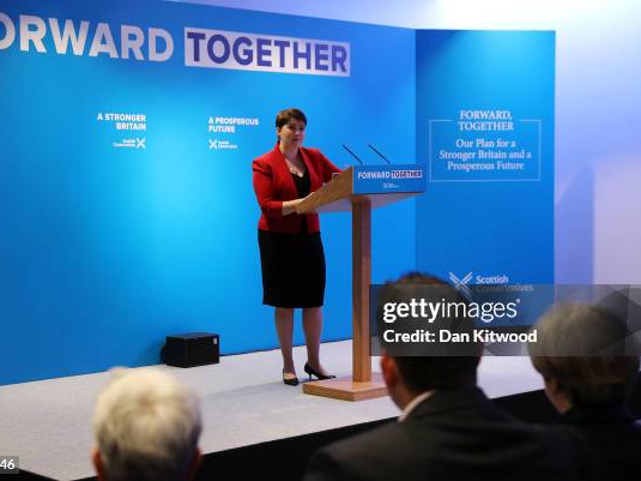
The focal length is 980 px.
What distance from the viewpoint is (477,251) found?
25.2 ft

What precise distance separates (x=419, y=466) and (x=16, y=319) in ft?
15.3

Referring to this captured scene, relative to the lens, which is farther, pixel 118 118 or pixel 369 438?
pixel 118 118

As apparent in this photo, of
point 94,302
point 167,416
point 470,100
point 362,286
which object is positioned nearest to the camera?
point 167,416

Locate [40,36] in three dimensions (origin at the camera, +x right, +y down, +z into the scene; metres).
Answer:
(-1.68, -1.22, 5.85)

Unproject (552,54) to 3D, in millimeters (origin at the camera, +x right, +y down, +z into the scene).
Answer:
(1806, -1443, 7647)

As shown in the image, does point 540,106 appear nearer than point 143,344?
No

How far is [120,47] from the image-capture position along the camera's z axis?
621 cm

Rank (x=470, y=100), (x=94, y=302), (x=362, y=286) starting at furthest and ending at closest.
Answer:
1. (x=470, y=100)
2. (x=94, y=302)
3. (x=362, y=286)

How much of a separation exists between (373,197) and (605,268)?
394cm

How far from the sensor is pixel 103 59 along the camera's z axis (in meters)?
6.15

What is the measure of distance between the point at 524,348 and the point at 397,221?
55.9 inches

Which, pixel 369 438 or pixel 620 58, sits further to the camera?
pixel 620 58

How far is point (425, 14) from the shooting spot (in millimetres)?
8291

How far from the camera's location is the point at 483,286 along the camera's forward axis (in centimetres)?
767

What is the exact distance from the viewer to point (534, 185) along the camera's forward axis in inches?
302

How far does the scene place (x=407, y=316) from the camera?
1962mm

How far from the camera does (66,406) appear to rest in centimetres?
525

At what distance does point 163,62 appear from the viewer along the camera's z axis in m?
6.42

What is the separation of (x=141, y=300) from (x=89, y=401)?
114 cm

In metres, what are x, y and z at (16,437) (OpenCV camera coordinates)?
(-1.43, 0.92, 4.57)

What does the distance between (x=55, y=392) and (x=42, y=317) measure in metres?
0.56

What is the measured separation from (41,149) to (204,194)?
1202 mm
